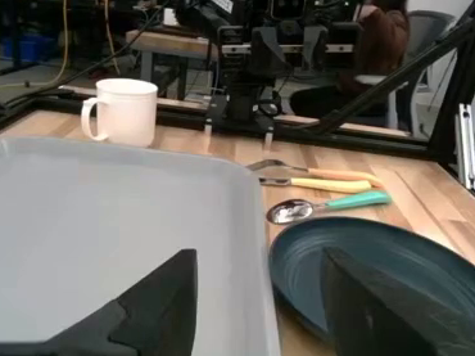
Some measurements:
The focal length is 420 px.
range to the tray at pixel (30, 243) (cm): 38.3
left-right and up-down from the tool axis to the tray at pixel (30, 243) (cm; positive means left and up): 19.1, -11.8
